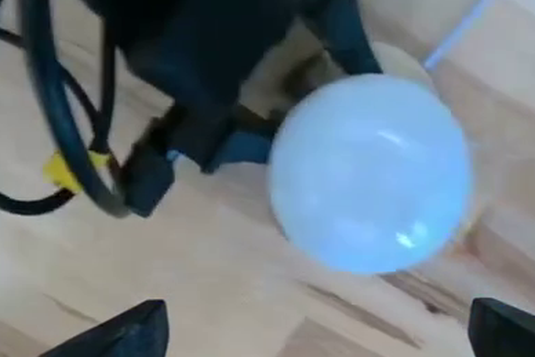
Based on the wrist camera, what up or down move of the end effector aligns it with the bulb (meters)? 0.036 metres up.
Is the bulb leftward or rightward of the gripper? For the bulb, it's right.
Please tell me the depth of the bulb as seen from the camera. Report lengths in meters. Close to 0.121 metres.
